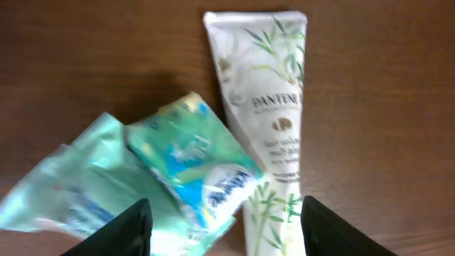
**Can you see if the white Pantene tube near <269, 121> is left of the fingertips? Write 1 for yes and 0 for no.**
0

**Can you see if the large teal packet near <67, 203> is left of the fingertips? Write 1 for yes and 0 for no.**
1

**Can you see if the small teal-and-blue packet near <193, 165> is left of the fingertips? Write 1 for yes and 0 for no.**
1

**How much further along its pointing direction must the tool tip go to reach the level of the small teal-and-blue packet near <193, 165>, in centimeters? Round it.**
4

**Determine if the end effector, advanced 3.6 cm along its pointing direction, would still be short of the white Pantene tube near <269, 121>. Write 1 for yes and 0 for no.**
1

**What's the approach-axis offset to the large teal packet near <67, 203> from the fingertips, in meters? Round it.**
0.02

